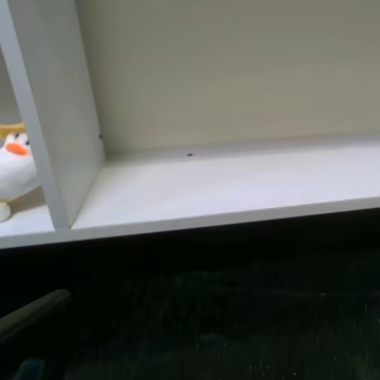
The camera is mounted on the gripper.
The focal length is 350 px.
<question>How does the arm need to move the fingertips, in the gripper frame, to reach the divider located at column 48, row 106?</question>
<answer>15.8 cm to the left, 0.5 cm up, 19.8 cm forward</answer>
